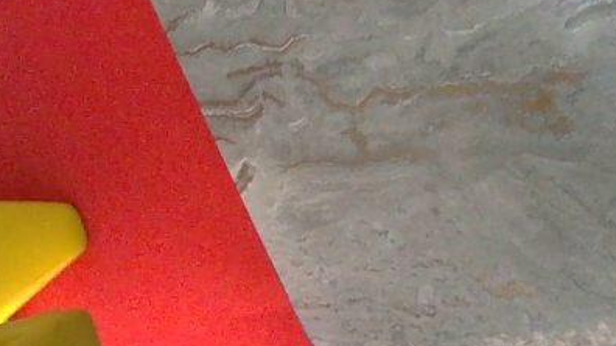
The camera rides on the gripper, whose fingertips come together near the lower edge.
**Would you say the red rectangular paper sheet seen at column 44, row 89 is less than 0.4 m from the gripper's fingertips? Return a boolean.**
True

